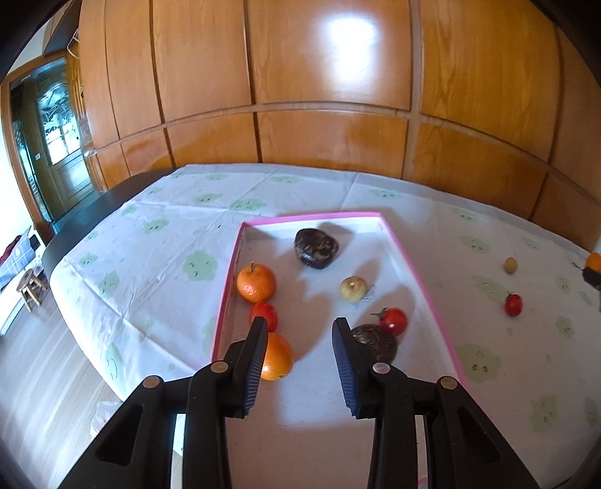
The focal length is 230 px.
Question: Range to the spot at pixel column 310, row 412?
a) 5.9 in b) 2.9 in c) 23.9 in d) 11.9 in
Answer: a)

Question: What's the spatial distance between the spot at pixel column 328, row 272 and the spot at pixel column 310, row 412?
a) 6.0 in b) 3.5 in c) 10.6 in d) 18.5 in
Answer: a)

Question: Less than 40 in between the lens and the spot at pixel column 369, row 123?
a) Yes b) No
Answer: a)

Question: Which sits closer to the camera, the spot at pixel column 305, row 92 or the spot at pixel column 260, row 352, in this frame?
a) the spot at pixel column 305, row 92 b) the spot at pixel column 260, row 352
Answer: b)

Question: Depth estimate for the spot at pixel column 328, row 272, please.
a) 3.4 in b) 5.9 in c) 10.2 in
Answer: c)

Question: Work out how far the spot at pixel column 365, row 433 is from the camera's viewpoint.
a) 11.2 in b) 5.2 in
Answer: b)

Question: What's the camera's distance to the spot at pixel column 370, row 338?
a) 3.7 in b) 6.6 in
Answer: b)

Question: Give the 3D distance separating the spot at pixel column 260, row 352 and the spot at pixel column 365, row 433.
a) 2.3 in b) 4.7 in
Answer: b)

